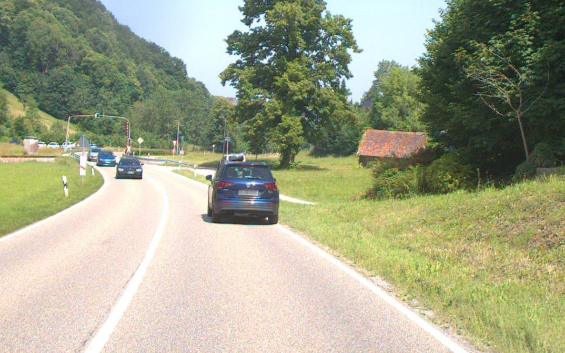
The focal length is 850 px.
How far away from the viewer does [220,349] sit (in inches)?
283

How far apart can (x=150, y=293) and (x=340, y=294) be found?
2.33 m

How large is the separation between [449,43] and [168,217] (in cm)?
1161

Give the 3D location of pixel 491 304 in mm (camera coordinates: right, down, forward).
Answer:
(2190, 1279, 8908)

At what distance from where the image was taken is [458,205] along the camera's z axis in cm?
1714

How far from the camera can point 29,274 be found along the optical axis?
11.8 meters

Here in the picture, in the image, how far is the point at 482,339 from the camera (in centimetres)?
792

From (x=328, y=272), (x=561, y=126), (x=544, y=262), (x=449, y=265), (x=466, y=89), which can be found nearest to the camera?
(x=544, y=262)

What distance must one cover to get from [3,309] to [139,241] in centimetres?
827

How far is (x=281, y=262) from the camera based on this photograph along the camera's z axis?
1387cm

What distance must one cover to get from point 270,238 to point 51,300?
912 centimetres

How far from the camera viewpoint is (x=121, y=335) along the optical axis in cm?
767

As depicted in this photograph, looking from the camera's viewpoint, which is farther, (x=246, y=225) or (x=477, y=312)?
(x=246, y=225)

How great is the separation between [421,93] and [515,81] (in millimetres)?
4405

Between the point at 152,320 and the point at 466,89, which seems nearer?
the point at 152,320

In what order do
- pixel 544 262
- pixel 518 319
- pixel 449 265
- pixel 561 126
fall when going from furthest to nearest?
1. pixel 561 126
2. pixel 449 265
3. pixel 544 262
4. pixel 518 319

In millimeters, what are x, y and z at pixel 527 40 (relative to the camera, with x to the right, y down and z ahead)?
(7525, -3987, 25988)

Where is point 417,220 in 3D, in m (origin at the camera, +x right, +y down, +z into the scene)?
(2.68, 0.84, 16.87)

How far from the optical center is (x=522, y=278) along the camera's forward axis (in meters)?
10.4

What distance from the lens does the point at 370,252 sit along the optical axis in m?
14.5

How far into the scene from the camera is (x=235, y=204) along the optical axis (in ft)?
71.3

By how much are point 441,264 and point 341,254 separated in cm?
405
